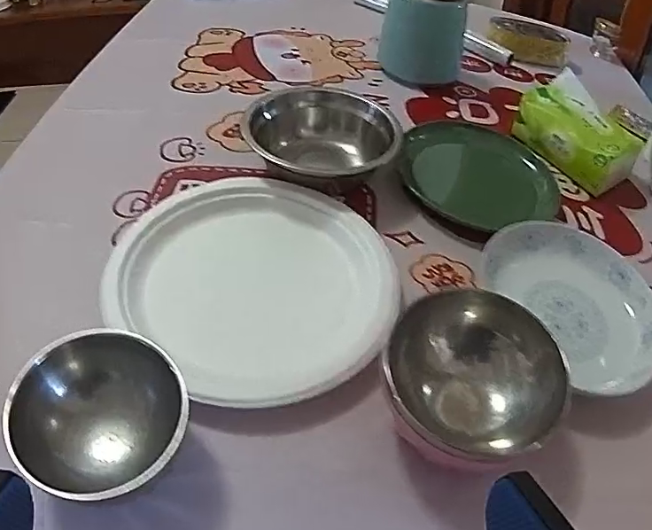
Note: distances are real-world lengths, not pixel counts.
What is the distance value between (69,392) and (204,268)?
16.1cm

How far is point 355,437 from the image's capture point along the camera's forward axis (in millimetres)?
346

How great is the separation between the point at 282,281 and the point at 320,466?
0.517ft

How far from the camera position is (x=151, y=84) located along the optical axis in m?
0.641

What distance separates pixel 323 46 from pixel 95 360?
58.4 cm

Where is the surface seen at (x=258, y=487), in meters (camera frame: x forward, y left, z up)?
(0.316, 0.040, -0.137)

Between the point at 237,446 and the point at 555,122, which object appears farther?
the point at 555,122

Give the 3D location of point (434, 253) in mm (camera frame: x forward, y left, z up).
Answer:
(472, -95, 11)

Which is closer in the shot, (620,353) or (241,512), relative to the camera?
(241,512)

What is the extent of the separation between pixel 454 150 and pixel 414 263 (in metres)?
0.172

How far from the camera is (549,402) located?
0.312m

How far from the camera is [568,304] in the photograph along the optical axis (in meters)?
0.439

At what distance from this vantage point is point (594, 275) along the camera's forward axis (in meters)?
0.461

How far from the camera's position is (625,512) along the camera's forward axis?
0.320m

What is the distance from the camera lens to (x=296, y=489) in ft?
1.042

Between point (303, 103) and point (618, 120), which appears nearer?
point (303, 103)

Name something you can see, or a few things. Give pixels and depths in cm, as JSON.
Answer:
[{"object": "dark green plate", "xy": [479, 175], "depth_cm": 54.3}, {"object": "teal canister", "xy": [422, 28], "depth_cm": 61.8}, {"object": "larger steel bowl", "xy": [322, 139], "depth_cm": 55.8}, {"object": "green tissue pack", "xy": [581, 135], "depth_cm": 54.3}, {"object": "white plate", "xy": [253, 290], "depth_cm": 42.4}, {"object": "small steel bowl", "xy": [94, 414], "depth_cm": 30.9}]

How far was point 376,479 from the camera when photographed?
1.072 ft
